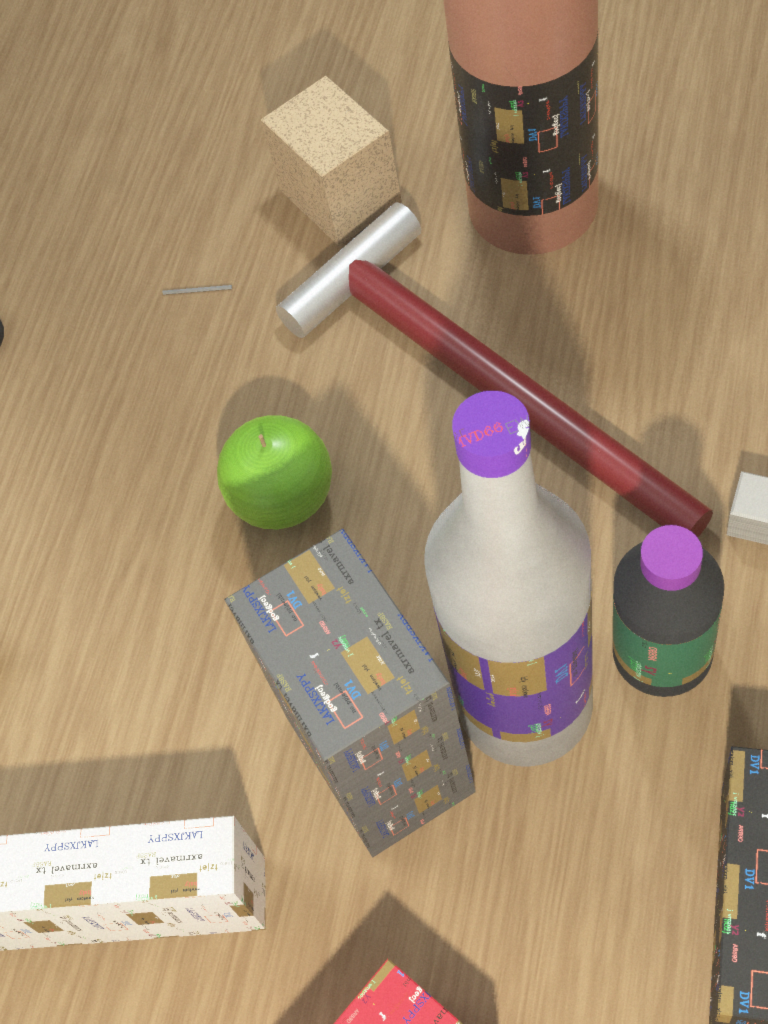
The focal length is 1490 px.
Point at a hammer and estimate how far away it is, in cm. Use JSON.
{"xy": [480, 365], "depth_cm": 92.3}
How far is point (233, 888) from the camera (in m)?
0.730
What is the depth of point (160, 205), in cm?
105.1
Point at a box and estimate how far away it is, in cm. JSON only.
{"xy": [357, 690], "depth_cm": 68.1}
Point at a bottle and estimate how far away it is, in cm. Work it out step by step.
Pixel: (666, 612)
Edge pixels: (613, 604), (719, 617)
Span in pixels = √((719 - 613)² + (617 - 604)²) = 107 px
Real span ≈ 5.4 cm
Distance = focal length × real span / span in pixels = 1490 × 5.4 / 107 = 75.2 cm
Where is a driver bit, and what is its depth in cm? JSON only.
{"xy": [197, 289], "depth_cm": 100.8}
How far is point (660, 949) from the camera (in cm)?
76.8
